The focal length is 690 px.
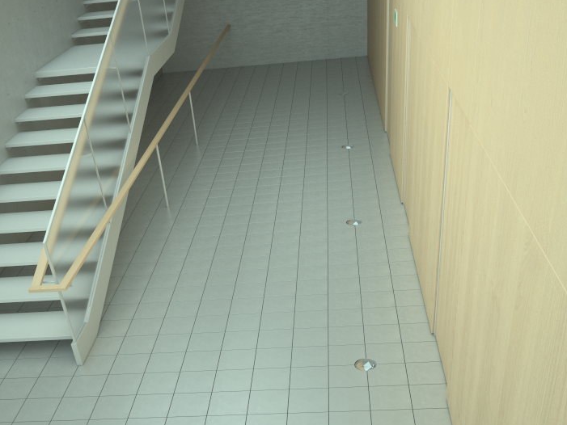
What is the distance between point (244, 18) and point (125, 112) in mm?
9181

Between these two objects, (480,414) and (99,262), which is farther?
(99,262)

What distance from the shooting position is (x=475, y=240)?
4215 mm

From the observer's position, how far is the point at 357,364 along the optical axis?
18.9 feet

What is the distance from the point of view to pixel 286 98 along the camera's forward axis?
1441 centimetres

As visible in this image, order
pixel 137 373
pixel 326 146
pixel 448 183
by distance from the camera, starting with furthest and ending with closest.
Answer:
pixel 326 146 → pixel 137 373 → pixel 448 183

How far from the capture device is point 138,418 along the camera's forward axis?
528 cm

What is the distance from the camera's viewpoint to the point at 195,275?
7.62m

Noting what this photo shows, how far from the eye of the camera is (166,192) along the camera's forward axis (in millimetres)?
9537

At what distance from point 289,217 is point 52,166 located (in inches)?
111

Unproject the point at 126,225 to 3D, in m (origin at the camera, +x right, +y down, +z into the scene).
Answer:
(-2.01, 0.16, 9.13)

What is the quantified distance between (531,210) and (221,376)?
3.41 metres

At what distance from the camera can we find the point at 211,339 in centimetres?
632

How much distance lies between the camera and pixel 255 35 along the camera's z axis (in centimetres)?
1726

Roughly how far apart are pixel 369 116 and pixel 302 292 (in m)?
6.25

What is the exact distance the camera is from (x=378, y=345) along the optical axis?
6.01m

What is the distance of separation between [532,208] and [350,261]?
4647 millimetres

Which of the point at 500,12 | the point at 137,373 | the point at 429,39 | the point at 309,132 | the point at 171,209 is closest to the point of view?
the point at 500,12

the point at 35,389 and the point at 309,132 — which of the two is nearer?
the point at 35,389

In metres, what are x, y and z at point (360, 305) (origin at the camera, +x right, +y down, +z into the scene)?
(0.74, 0.87, 6.70)

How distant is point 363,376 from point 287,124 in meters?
7.72

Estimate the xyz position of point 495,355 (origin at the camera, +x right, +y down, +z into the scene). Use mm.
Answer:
(1116, 728, 3580)

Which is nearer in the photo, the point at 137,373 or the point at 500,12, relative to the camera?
the point at 500,12
